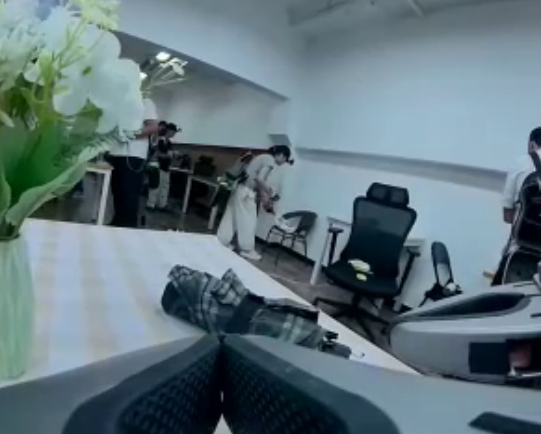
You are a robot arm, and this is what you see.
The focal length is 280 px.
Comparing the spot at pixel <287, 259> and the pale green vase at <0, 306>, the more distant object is the spot at pixel <287, 259>.
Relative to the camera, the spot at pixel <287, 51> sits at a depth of 384 cm.
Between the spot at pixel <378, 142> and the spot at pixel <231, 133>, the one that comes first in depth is the spot at pixel <378, 142>.
